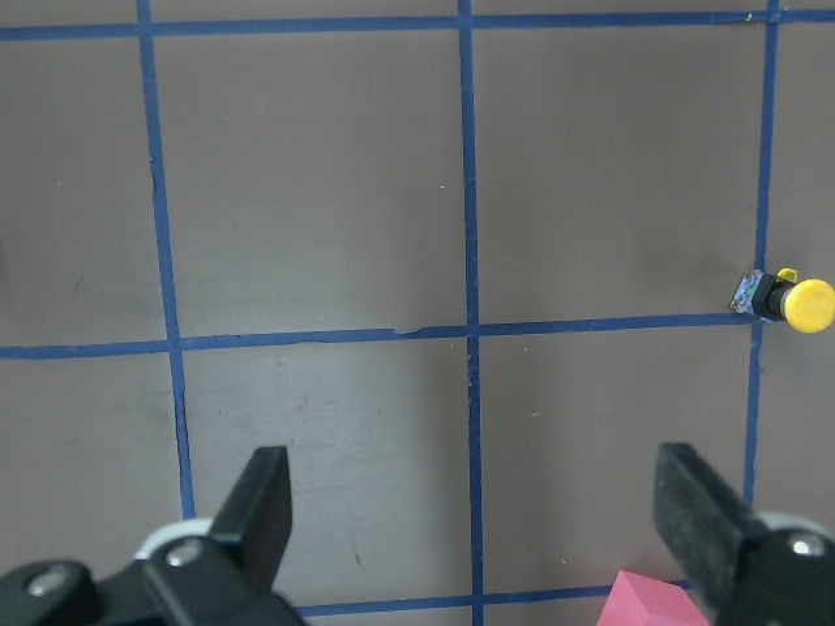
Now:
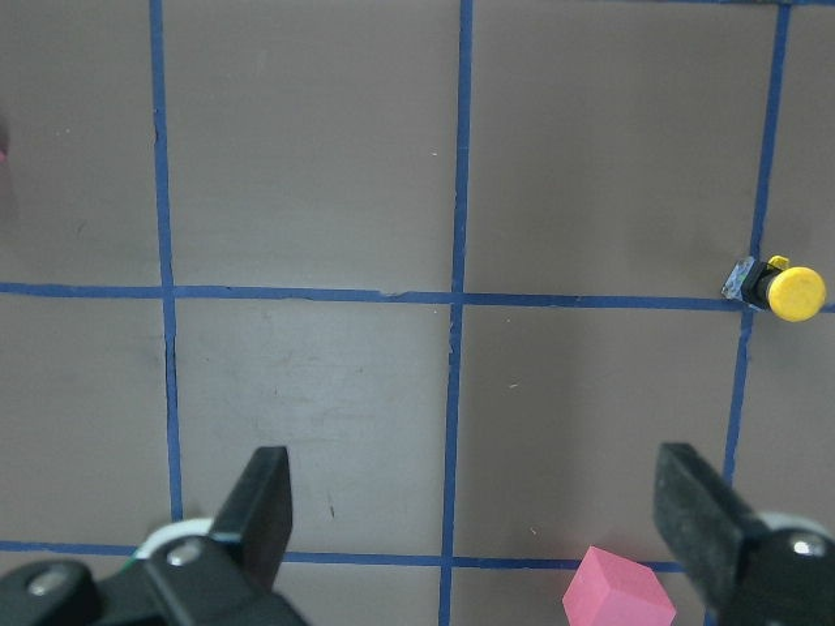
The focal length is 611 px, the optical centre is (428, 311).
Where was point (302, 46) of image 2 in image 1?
[302, 87]
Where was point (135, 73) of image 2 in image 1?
[129, 123]
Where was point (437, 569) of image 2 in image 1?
[469, 608]
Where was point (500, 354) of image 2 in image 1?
[519, 383]
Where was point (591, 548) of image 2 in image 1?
[621, 572]
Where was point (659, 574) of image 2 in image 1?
[688, 592]
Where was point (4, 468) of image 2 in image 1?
[4, 544]
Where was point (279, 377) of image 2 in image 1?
[296, 424]
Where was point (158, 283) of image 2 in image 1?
[164, 337]
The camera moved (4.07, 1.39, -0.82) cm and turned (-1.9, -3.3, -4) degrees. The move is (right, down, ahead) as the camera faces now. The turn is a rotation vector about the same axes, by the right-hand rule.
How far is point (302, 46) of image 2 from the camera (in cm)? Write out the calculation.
In image 1: (302, 87)
Lens distortion: small
With the camera's turn undone = (302, 87) rotated by (1.9, 3.3, 4) degrees = (354, 59)
Parallax in x = 354 - 302 = 52 px
Pixels from centre = 354 - 428 = -74 px
Depth = (focal length * move right - pixels from centre * move ahead) / parallax = (611 * 4.07 - (-74) * (-0.82)) / 52 = (2486.77 - 60.68) / 52 = 2426.09 / 52 = 46.7 cm
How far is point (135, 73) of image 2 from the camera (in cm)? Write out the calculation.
In image 1: (129, 123)
Lens distortion: small
With the camera's turn undone = (129, 123) rotated by (1.9, 3.3, 4) degrees = (183, 87)
Parallax in x = 183 - 135 = 48 px
Pixels from centre = 183 - 428 = -245 px
Depth = (focal length * move right - pixels from centre * move ahead) / parallax = (611 * 4.07 - (-245) * (-0.82)) / 48 = (2486.77 - 200.9) / 48 = 2285.87 / 48 = 47.6 cm
